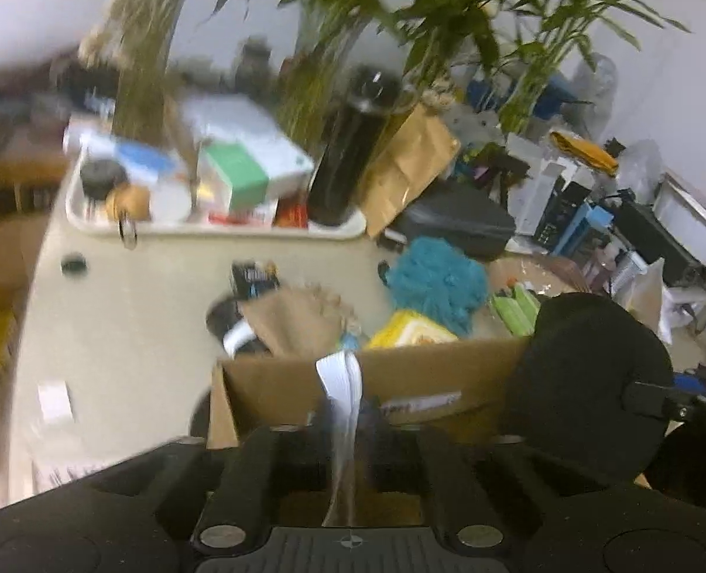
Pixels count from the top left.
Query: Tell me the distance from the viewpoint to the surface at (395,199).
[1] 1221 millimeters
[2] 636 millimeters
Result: [2]
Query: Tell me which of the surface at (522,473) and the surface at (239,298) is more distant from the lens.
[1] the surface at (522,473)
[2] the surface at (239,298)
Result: [2]
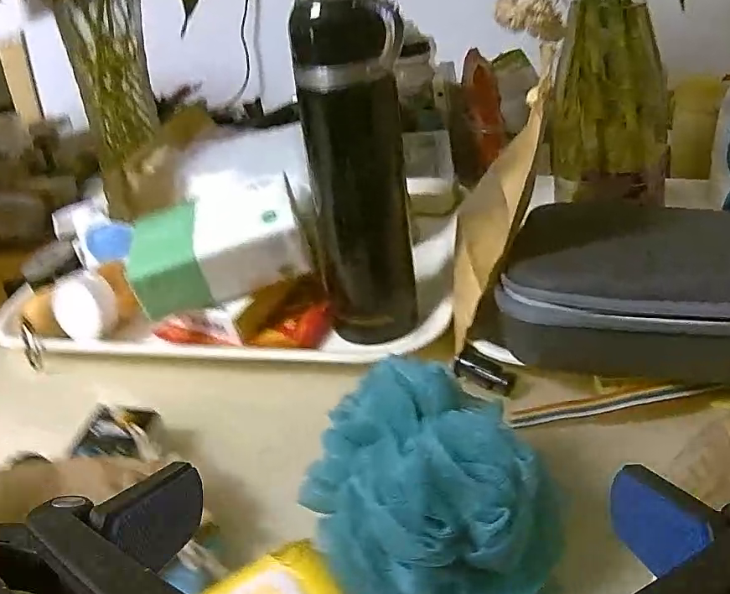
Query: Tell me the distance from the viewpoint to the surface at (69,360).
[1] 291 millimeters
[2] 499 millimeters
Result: [2]
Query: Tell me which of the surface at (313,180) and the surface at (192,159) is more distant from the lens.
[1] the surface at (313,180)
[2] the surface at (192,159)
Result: [2]
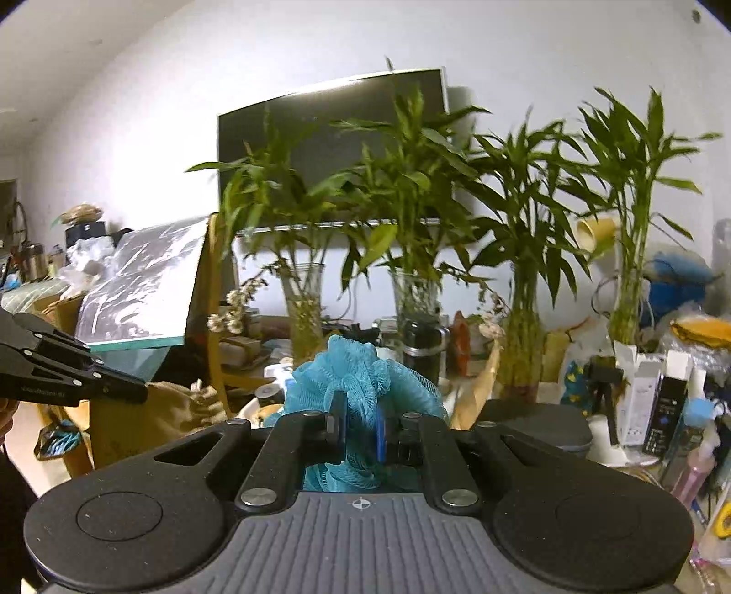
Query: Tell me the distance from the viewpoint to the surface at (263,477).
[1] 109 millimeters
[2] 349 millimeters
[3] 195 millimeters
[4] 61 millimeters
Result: [4]
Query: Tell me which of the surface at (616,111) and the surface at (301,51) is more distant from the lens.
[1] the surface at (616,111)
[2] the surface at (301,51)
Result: [2]
